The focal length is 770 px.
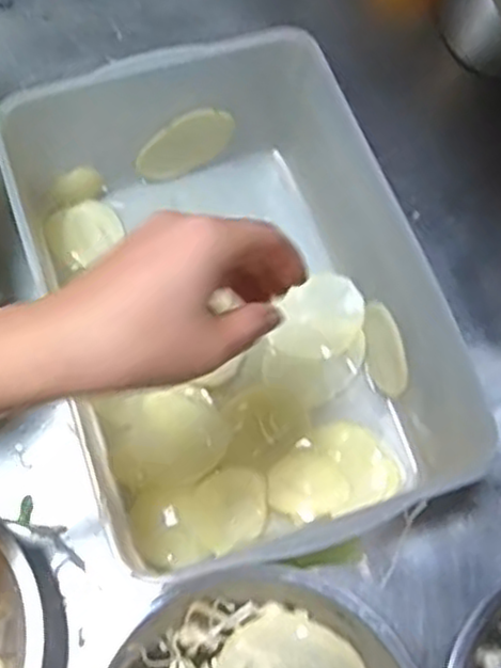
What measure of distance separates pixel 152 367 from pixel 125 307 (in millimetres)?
26

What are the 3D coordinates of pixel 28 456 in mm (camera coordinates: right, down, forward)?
(-151, 83, 508)

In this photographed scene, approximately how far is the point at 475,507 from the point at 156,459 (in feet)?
0.709

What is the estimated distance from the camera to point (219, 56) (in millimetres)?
506

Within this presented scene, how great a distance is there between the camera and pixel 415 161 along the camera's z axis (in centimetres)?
61.9

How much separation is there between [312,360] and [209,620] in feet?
0.627

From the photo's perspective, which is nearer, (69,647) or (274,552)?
(274,552)

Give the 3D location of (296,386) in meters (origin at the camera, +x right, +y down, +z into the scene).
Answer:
(0.031, 0.038, 0.539)

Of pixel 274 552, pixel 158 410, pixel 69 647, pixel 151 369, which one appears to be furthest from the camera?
pixel 158 410

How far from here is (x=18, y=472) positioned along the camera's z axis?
50.5 cm

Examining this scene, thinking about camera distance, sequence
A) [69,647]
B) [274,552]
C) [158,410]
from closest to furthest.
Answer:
[274,552]
[69,647]
[158,410]

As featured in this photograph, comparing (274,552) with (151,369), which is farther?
(274,552)

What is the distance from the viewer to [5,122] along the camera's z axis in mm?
479

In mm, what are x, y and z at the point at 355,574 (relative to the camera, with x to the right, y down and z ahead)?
(67, 156, 496)

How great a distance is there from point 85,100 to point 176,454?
23.8 centimetres

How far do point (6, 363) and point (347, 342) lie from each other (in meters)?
0.306

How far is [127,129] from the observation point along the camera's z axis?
1.762 ft

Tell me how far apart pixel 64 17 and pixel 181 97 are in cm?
20.5

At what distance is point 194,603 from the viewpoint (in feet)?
1.429

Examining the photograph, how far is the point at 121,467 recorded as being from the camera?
505 mm

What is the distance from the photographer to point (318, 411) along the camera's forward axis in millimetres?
536

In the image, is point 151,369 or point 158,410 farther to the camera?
point 158,410

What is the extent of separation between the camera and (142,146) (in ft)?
1.817
